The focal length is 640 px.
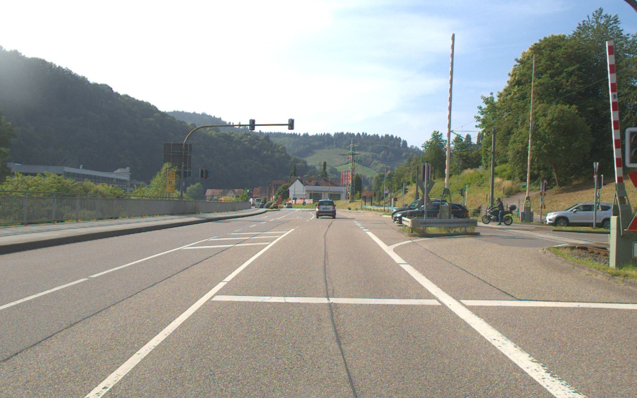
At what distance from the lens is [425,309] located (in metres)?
8.90

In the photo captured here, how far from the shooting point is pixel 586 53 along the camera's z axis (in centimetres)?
7301

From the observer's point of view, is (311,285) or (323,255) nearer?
(311,285)

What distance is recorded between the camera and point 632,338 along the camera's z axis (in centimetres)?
720

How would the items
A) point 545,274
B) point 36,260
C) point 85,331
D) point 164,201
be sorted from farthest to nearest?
point 164,201 → point 36,260 → point 545,274 → point 85,331

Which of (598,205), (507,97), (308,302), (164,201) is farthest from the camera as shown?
(507,97)

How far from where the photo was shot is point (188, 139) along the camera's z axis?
160 feet

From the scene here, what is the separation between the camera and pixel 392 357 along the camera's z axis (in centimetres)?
618

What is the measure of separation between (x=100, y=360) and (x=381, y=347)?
2.74m

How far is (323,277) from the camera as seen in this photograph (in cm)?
1240

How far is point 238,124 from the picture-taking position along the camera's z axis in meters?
48.6

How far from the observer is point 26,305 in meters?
8.78

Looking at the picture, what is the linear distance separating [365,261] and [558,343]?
29.4 ft

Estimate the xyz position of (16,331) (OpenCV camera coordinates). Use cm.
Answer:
(-333, 139, 714)

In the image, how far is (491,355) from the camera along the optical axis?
6.35m

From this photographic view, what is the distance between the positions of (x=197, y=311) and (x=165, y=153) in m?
42.2

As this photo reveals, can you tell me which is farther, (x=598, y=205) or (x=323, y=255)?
(x=598, y=205)

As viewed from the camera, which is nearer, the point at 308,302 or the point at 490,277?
the point at 308,302

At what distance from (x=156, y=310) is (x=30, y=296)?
2229 mm

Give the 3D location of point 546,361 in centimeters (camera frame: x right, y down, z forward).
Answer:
(217, 147, 613)

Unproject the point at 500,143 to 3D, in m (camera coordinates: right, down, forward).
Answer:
(22.21, -6.45, 78.52)

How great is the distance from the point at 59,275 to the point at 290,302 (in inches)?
206

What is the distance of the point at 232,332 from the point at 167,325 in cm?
90
